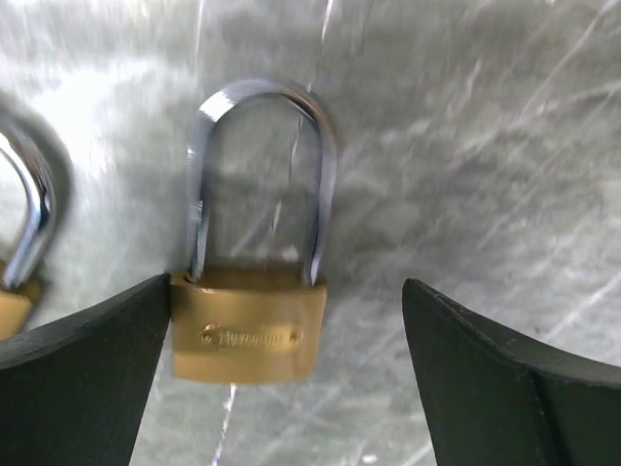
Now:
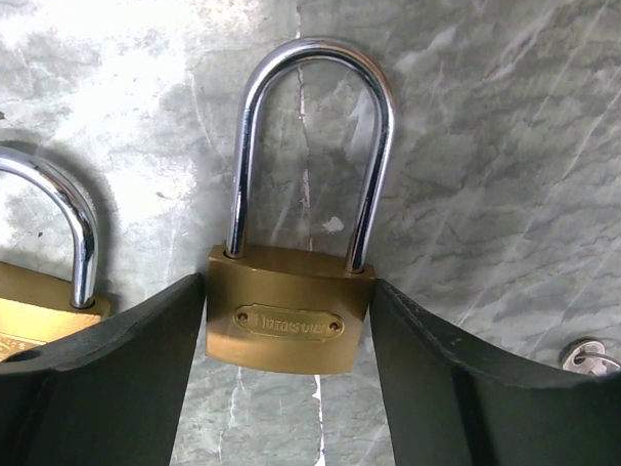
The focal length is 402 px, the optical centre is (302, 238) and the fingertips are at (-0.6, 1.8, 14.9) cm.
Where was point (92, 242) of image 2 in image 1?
[45, 222]
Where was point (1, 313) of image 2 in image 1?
out of view
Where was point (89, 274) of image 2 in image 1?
[32, 256]
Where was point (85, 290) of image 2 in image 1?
[21, 271]
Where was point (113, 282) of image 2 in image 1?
[48, 266]
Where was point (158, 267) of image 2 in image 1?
[104, 260]
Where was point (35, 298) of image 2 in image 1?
out of view
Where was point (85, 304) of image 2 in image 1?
[16, 286]
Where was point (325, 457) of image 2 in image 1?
[218, 465]
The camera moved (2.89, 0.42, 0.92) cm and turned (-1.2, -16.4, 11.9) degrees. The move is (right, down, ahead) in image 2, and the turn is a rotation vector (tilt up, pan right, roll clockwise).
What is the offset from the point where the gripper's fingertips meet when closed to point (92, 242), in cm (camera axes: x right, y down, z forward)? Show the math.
Match in image 1: (45, 222)
Lens distortion: small
Without the rotation = (45, 222) rotated by (1.2, 16.4, -11.9) degrees = (186, 252)
Disparity in x = 186 − 92 = 94 px
Pixels from centre = 186 − 302 = -116 px
Depth = (focal length × move right − pixels from centre × move ahead) / disparity = (402 × 2.89 − (-116) × 0.92) / 94 = (1161.78 − (-106.72)) / 94 = 1268.5 / 94 = 13.5 cm
Right of the camera = (x − centre x) × depth / focal length = (92 − 302) × 13.5 / 402 = -7.1 cm
Down from the camera = (y − centre y) × depth / focal length = (242 − 238) × 13.5 / 402 = 0.1 cm
Offset = (right, down, depth) − fingertips = (-7.1, 0.1, 13.5) − (-0.6, 1.8, 14.9) = (-6.5, -1.7, -1.4) cm
If I closed now, would that point be between the fingertips? no
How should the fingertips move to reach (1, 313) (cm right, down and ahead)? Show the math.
Match in image 1: out of view, so can't triangulate
Depth ≈ 14.0 cm
Right of the camera = (x − centre x) × depth / focal length = (1 − 302) × 14.0 / 402 = -10.5 cm
Down from the camera = (y − centre y) × depth / focal length = (313 − 238) × 14.0 / 402 = 2.6 cm
Offset = (right, down, depth) − fingertips = (-10.5, 2.6, 14.0) − (-0.6, 1.8, 14.9) = (-9.9, 0.8, -0.9) cm
If I closed now, would that point be between the fingertips? no
